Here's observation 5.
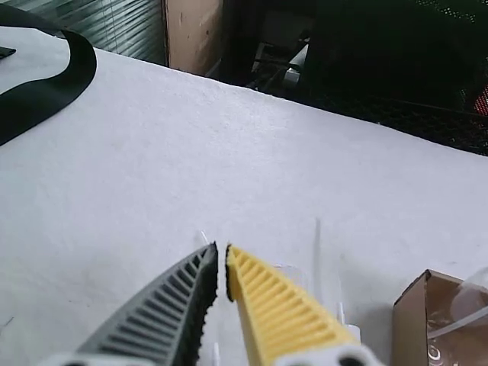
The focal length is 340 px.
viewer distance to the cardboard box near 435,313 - 9.3 in
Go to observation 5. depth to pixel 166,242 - 11.0 in
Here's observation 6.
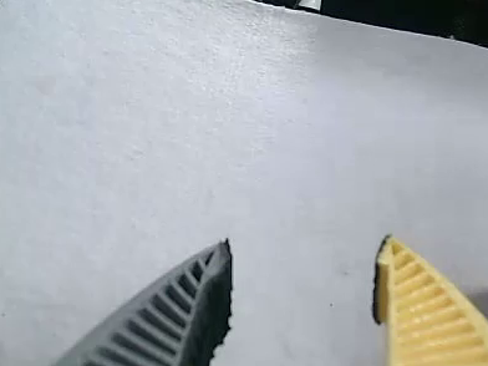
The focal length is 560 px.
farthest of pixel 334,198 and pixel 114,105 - pixel 114,105
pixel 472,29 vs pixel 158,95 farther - pixel 472,29
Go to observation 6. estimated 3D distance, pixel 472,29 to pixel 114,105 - 16.8 in
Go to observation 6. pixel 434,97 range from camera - 15.3 in
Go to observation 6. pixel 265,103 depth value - 14.5 in
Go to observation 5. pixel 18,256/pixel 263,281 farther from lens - pixel 18,256
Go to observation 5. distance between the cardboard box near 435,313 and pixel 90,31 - 34.5 in
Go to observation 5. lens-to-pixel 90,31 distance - 31.9 in
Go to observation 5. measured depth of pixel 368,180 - 14.3 in
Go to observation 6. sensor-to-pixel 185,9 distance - 17.9 in
